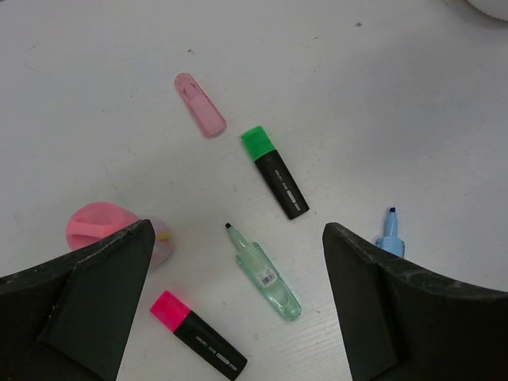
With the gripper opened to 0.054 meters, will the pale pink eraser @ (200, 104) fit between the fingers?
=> Yes
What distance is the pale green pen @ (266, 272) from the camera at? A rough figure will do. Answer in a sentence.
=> In camera coordinates, the pale green pen @ (266, 272) has a depth of 31 centimeters.
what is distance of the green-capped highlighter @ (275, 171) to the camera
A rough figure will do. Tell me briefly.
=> The depth of the green-capped highlighter @ (275, 171) is 32 centimeters.
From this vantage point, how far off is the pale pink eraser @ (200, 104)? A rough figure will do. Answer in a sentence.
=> The range from the camera to the pale pink eraser @ (200, 104) is 35 centimeters.
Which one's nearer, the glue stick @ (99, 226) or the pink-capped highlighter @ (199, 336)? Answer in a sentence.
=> Between the glue stick @ (99, 226) and the pink-capped highlighter @ (199, 336), the one more in the foreground is the glue stick.
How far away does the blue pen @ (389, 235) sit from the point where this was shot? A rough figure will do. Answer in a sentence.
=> The blue pen @ (389, 235) appears at a camera distance of 31 centimeters.
